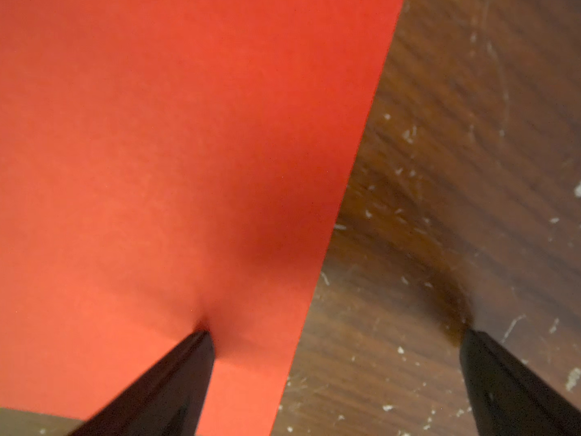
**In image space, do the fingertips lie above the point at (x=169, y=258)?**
no

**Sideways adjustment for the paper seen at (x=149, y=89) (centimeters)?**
4.5 centimeters to the left

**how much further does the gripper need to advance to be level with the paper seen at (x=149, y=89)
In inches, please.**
0.4 inches

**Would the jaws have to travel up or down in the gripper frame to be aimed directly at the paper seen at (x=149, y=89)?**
up

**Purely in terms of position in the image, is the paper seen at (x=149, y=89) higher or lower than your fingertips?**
higher

